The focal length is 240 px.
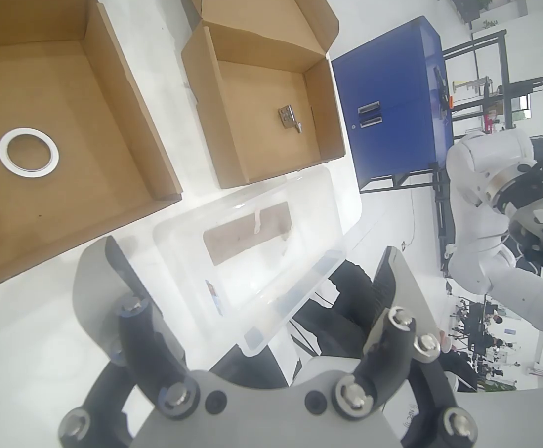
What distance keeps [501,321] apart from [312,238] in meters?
6.762

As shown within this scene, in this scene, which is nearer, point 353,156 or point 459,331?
point 353,156

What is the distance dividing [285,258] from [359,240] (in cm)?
205.2

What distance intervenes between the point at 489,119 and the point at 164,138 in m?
4.865

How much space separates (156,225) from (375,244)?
2655mm

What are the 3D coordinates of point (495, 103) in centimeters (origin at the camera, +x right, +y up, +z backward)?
(306.7, 165.0, -310.2)

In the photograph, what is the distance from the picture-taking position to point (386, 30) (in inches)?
115.45

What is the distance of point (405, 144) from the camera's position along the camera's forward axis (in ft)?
3.789

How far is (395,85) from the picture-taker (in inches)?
43.15

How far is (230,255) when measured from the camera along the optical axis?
16.10 inches

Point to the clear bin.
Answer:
[318,210]

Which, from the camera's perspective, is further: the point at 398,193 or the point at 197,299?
the point at 398,193

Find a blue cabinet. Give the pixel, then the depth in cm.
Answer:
(393, 97), 111.9 cm

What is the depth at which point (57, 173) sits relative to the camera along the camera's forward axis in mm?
246

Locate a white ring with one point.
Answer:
(28,152)

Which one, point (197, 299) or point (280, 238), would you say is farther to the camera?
point (280, 238)

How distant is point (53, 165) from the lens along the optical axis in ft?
0.783

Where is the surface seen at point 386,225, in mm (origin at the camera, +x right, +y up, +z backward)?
(1388, -24, -2841)

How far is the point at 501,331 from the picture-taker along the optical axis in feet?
16.205

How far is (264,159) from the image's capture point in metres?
0.466
